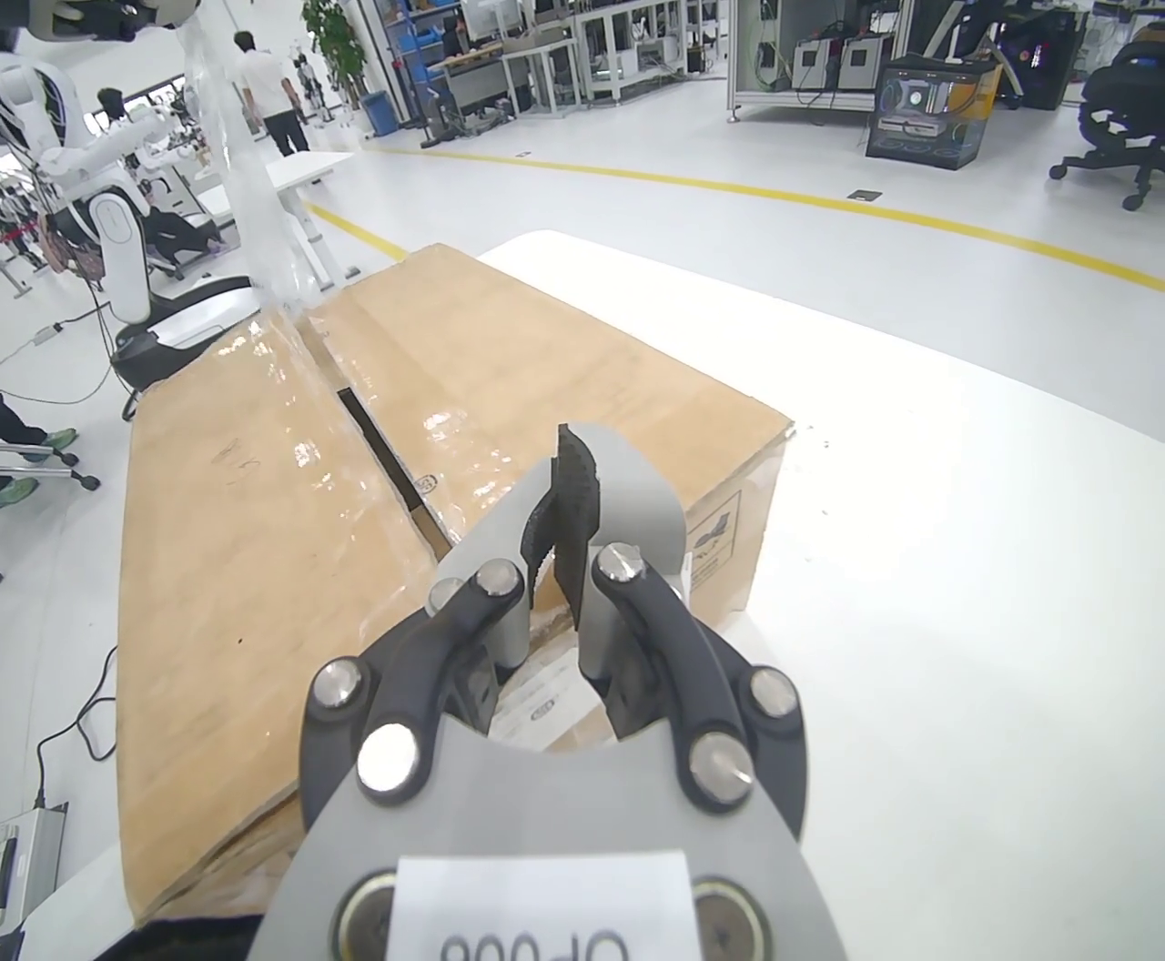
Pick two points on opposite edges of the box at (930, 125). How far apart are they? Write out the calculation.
Physical size ≈ 45.0 cm
Edge pixels: (925, 163), (941, 60)
Size in the image = √((941 - 925)² + (163 - 60)²) = 104 px
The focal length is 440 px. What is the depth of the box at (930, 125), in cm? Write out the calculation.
Depth = focal length · physical size / size in the image = 440 · 45.0 / 104 = 190.4 cm
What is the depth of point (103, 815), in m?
0.839
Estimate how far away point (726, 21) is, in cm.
416.7
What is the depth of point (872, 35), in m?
2.136
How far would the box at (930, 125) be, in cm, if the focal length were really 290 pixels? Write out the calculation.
Depth = focal length · physical size / size in the image = 290 · 45.0 / 104 = 125.5 cm
